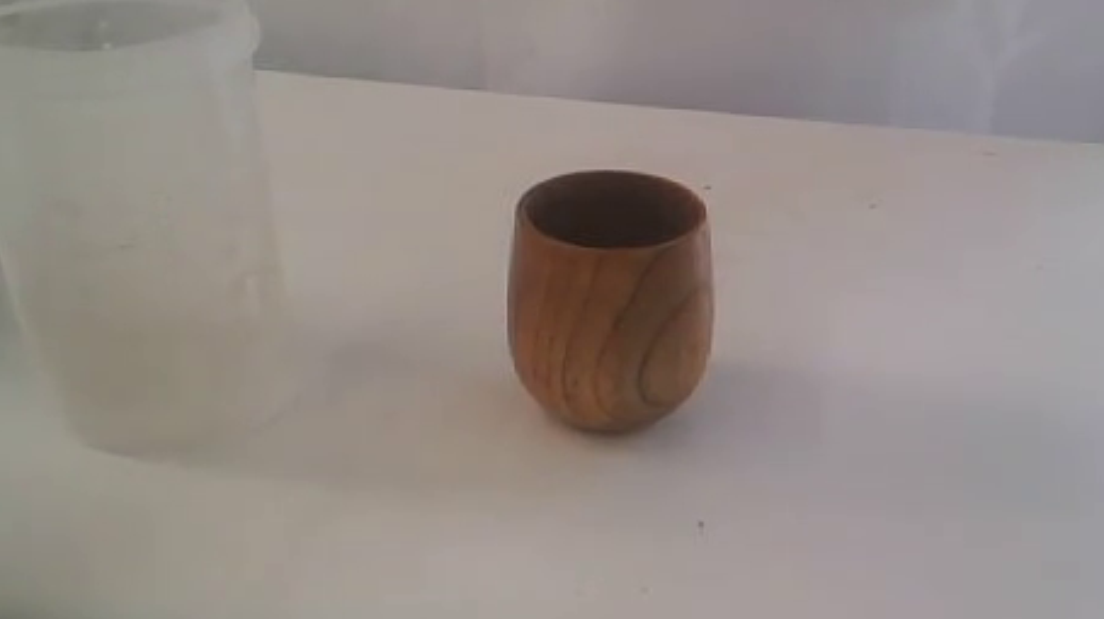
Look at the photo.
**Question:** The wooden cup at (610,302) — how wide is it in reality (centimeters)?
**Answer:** 7.3 cm

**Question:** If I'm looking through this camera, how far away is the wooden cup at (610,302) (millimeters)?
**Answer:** 395 mm

